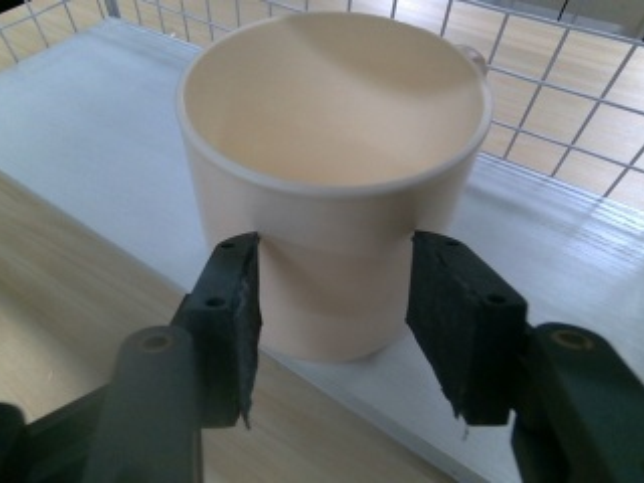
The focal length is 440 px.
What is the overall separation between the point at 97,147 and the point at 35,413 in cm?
14.0

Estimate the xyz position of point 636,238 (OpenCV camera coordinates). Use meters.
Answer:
(0.144, -0.001, 0.208)

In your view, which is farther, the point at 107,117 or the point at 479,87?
the point at 107,117

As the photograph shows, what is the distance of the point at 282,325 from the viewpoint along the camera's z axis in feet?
0.46

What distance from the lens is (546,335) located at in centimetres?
7.1

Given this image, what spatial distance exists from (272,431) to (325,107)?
0.13 m

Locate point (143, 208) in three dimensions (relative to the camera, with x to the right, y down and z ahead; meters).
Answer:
(-0.086, -0.016, 0.207)

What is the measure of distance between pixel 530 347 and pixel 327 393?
0.363 feet

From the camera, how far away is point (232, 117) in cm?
16.5

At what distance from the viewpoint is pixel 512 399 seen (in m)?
0.08

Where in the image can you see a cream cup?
(335, 182)

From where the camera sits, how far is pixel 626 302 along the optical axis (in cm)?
18.7

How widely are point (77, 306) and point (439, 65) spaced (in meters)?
0.18

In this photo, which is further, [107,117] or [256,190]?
[107,117]

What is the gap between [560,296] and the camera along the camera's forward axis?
187 mm

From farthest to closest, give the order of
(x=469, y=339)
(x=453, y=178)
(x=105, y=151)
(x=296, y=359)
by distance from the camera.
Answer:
1. (x=105, y=151)
2. (x=296, y=359)
3. (x=453, y=178)
4. (x=469, y=339)

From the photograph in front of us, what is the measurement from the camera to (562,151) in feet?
0.87

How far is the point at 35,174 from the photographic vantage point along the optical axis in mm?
219
